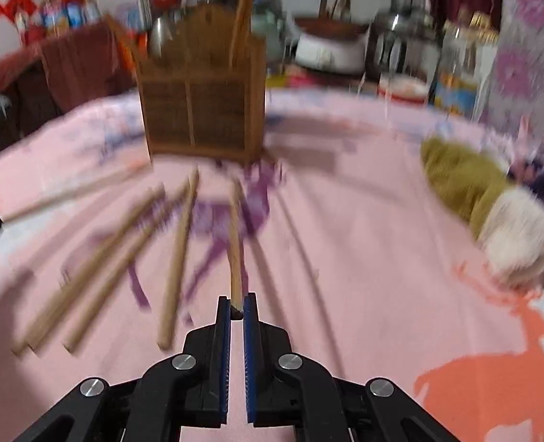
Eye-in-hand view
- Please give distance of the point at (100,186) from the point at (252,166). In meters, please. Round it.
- About 0.18 meters.
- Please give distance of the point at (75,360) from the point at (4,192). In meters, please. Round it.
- About 0.33 meters.
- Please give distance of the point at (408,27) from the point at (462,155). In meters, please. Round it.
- About 0.68 meters.
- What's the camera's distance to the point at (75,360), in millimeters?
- About 139 millimeters.
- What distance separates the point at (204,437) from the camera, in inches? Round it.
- About 5 inches.
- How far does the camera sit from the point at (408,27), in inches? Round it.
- About 27 inches.
